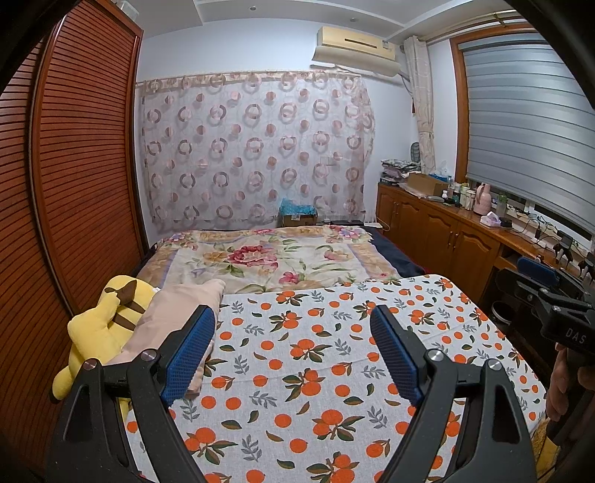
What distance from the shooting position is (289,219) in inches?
78.35

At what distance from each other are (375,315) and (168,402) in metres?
0.098

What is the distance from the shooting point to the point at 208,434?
19.5 centimetres

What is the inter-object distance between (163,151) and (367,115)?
6.426 ft

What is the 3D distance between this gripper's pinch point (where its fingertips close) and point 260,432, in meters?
0.200

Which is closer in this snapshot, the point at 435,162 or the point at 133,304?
the point at 133,304

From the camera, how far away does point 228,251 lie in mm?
1232

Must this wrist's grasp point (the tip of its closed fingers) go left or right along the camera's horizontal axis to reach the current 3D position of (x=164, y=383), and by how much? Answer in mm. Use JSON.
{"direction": "left", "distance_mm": 44}

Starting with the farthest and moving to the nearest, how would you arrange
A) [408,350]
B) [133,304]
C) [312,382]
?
1. [133,304]
2. [312,382]
3. [408,350]

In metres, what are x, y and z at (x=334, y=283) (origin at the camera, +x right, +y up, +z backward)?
(0.182, -0.140, -0.950)

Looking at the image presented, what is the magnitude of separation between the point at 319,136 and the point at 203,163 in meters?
1.086

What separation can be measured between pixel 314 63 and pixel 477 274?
217.2 cm

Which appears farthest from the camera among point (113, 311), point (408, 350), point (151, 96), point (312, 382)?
point (151, 96)

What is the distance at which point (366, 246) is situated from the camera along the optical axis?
1.299 metres

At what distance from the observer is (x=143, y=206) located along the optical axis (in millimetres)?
1874

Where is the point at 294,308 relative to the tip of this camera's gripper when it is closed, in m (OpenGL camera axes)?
(0.006, -0.073, -0.292)

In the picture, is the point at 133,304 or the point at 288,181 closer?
the point at 133,304

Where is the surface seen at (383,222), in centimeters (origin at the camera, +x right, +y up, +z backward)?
(94.9, 28.6, -223.4)

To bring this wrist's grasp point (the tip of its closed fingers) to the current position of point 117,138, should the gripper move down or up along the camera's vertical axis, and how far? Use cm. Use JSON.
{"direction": "up", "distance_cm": 58.5}

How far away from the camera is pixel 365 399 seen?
0.811 feet

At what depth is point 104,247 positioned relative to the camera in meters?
0.764

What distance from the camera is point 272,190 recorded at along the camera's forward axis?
208.1cm

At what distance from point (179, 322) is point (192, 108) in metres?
2.010

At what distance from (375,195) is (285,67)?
5.173 feet

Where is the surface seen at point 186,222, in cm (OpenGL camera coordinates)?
(-101.6, 26.8, -205.4)

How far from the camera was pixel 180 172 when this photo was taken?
1853mm

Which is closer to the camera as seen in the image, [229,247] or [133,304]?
[133,304]
